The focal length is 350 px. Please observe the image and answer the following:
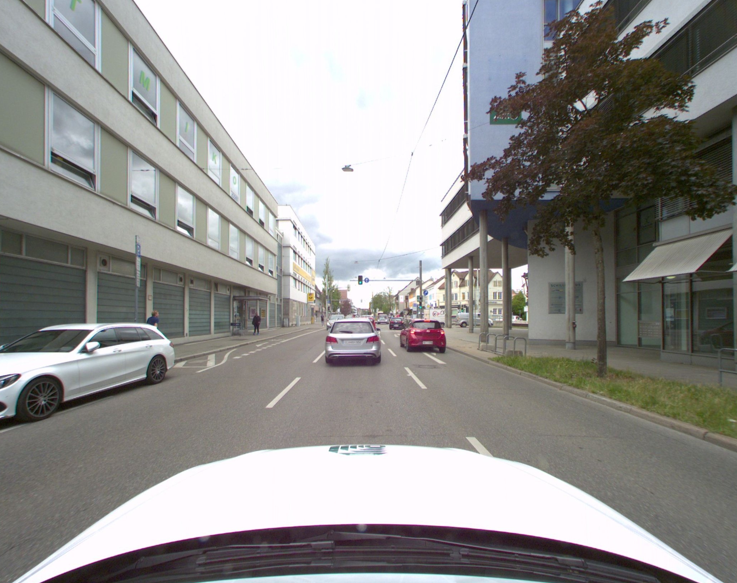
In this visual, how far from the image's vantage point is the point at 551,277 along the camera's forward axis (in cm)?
1991

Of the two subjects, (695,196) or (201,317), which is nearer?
(695,196)

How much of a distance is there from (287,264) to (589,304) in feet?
107

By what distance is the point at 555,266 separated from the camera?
65.3ft

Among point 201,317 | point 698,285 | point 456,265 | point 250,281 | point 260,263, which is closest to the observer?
point 698,285

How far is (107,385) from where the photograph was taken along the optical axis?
6369mm

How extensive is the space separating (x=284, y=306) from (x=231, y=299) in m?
17.2

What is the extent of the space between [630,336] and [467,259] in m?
17.1

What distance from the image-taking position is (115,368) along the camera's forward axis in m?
6.57

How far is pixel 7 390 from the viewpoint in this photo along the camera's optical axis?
15.2ft

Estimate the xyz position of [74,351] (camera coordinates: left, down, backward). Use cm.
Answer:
(523, 104, -585)

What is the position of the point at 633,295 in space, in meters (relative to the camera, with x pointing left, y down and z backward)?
(-13.62, 0.25, -18.68)

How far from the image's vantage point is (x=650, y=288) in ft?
54.8

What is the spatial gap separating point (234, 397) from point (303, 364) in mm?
4505

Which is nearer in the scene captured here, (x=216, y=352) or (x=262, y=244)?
(x=216, y=352)

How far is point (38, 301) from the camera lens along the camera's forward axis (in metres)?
9.82

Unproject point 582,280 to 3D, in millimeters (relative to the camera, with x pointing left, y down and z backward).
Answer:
(-11450, -560, -19343)

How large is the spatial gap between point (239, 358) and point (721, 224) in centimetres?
1614

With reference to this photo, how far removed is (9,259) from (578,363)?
16.0m

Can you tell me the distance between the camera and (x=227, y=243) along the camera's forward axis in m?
22.8

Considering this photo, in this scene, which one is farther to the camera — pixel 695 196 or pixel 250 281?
pixel 250 281

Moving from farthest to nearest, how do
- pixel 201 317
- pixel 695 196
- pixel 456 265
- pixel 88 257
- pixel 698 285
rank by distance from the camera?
pixel 456 265, pixel 201 317, pixel 698 285, pixel 88 257, pixel 695 196

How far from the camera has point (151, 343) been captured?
25.7 ft
